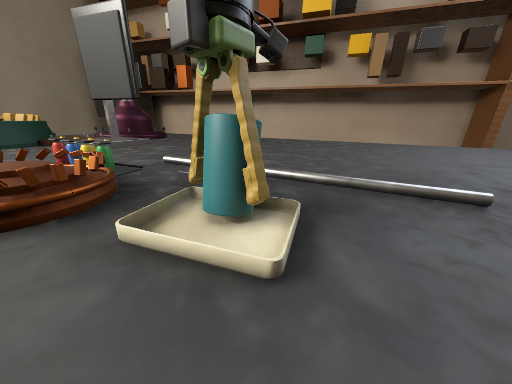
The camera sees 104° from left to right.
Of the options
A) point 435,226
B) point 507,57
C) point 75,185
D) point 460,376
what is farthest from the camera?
point 507,57

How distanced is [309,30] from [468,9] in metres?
1.117

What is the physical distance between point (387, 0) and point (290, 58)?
871 mm

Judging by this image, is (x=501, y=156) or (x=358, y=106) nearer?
(x=501, y=156)

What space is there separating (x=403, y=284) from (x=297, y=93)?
227.2 centimetres

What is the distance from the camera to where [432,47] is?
5.016ft

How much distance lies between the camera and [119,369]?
0.099 metres

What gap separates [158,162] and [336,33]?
215.0cm

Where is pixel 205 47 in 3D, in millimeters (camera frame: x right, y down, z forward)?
(-45, -128, 176)

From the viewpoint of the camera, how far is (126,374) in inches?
3.83

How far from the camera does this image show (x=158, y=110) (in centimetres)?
270.4

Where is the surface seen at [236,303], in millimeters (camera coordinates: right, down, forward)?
(-13, 77, 136)

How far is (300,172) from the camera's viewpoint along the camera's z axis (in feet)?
1.359

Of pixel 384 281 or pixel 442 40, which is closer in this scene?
pixel 384 281

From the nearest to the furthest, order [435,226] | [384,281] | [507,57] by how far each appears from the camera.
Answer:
[384,281], [435,226], [507,57]

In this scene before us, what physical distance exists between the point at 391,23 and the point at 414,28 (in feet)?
0.713

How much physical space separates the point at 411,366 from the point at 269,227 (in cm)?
14.9

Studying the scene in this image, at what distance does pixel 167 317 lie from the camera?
0.126 meters

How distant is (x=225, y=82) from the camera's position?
2.307 meters

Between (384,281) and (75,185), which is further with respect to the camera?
(75,185)

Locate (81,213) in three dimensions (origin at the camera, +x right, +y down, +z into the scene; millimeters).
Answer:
(-228, 28, 259)

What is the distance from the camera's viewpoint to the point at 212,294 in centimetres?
14.3

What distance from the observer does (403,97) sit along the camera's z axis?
1841mm
